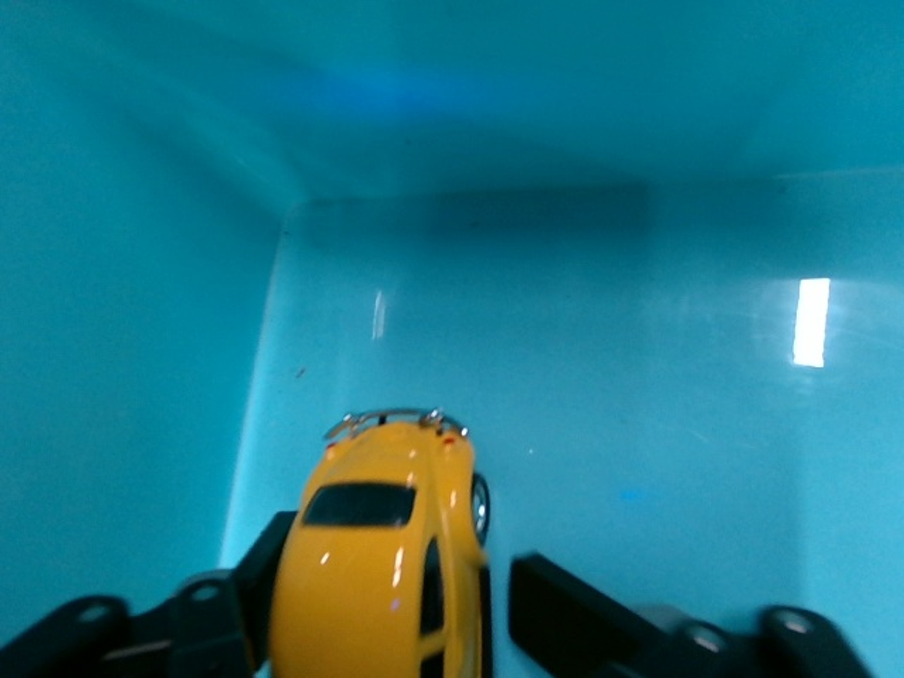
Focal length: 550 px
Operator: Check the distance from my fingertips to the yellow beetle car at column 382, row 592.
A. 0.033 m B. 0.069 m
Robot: B
